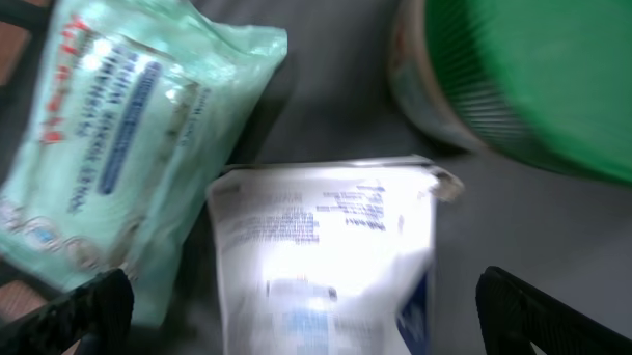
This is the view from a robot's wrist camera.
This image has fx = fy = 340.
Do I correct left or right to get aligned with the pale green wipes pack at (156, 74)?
Left
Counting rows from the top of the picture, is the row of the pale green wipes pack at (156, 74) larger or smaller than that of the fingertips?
Smaller
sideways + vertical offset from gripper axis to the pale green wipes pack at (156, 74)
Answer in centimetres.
5 cm left, 5 cm up
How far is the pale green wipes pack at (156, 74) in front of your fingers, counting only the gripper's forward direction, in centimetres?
Around 4 cm
